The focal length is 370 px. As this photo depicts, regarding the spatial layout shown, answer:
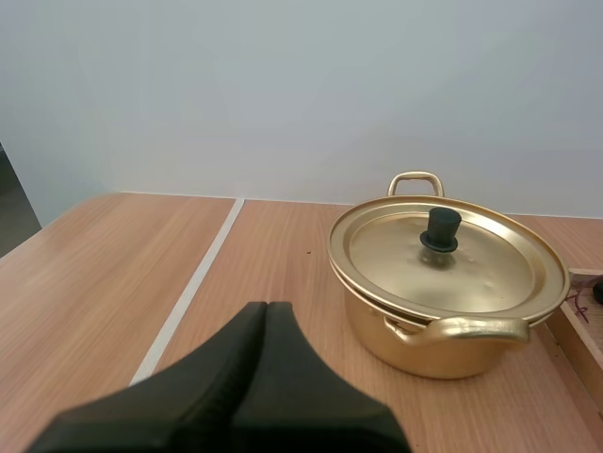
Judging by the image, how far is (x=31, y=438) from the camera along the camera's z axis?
22.2 cm

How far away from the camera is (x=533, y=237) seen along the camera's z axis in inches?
11.46

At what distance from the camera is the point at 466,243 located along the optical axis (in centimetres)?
28.3

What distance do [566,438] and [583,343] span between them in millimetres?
70

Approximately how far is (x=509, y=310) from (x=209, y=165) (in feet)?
1.29

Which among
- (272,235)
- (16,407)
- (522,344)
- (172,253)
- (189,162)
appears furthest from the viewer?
(189,162)

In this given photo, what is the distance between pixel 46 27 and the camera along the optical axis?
42.0 centimetres

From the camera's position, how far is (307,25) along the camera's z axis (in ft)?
1.29

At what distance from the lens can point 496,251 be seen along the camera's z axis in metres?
0.28

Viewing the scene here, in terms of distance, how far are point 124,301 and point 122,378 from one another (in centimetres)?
8.7

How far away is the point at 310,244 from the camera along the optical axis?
1.351 feet

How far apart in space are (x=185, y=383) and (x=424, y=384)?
235 mm

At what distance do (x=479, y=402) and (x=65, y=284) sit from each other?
0.37 metres

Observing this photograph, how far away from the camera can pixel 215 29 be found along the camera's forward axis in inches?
15.90

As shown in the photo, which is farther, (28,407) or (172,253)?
(172,253)

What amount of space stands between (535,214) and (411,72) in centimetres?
24.9

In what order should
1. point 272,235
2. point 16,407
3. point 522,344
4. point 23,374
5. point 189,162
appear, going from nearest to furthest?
point 522,344
point 16,407
point 23,374
point 272,235
point 189,162

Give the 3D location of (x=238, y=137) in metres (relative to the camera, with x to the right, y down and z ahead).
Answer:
(-0.088, -0.112, 0.466)

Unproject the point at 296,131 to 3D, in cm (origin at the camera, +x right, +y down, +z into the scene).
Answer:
(-1.5, -11.6, 45.4)

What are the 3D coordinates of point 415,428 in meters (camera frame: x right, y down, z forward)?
(0.068, 0.129, 0.230)

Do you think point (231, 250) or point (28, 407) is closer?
point (28, 407)

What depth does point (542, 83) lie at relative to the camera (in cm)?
39.7

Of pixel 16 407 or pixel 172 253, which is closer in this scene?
pixel 16 407
